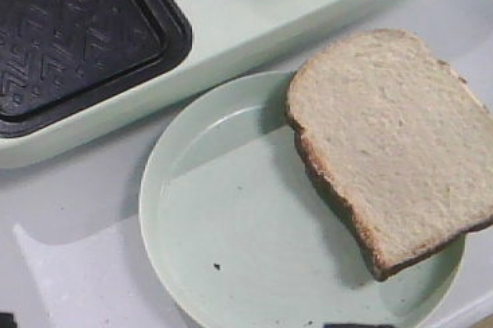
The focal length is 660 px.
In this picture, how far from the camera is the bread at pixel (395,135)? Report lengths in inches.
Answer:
15.3
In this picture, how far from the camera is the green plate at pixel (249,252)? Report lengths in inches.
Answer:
15.2
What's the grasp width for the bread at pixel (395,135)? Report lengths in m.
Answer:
0.103
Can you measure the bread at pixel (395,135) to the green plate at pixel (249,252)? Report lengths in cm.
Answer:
11.0
